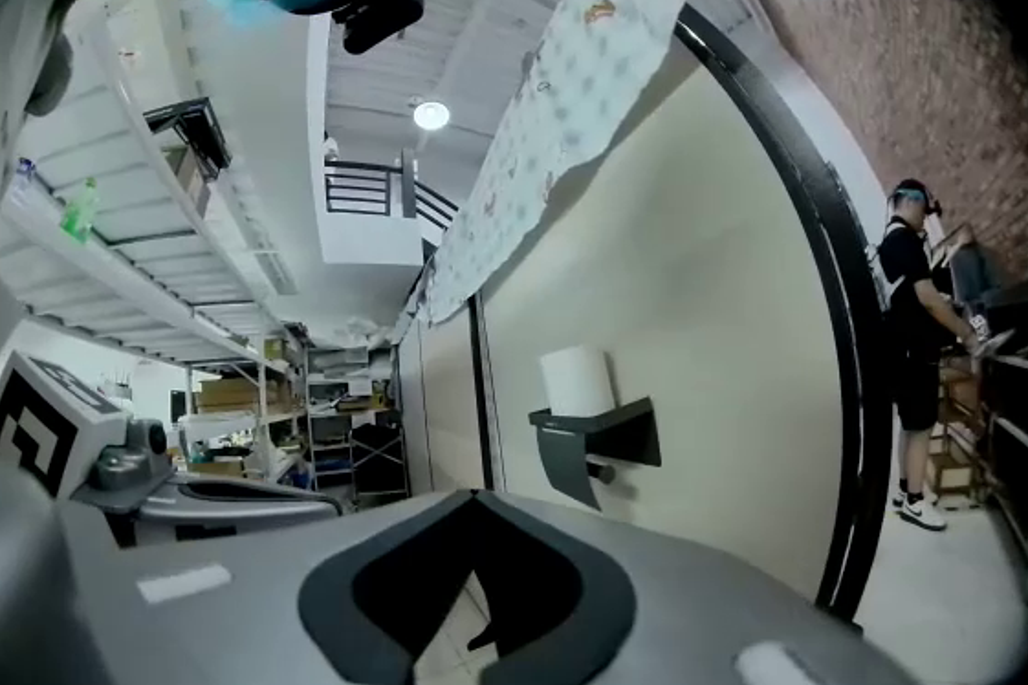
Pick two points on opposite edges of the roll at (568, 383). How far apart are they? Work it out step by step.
True size ~ 9.4 cm
Edge pixels: (544, 389), (609, 375)
Size in pixels = sqrt((609 - 544)**2 + (389 - 375)**2) = 66 px
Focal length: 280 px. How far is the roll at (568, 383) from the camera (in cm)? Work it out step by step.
Distance = focal length * true size / size in pixels = 280 * 9.4 / 66 = 39.9 cm
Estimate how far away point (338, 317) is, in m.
3.256
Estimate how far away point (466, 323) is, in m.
1.034
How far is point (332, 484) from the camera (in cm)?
293.2
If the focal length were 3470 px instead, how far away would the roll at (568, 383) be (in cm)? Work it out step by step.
Distance = focal length * true size / size in pixels = 3470 * 9.4 / 66 = 494.2 cm
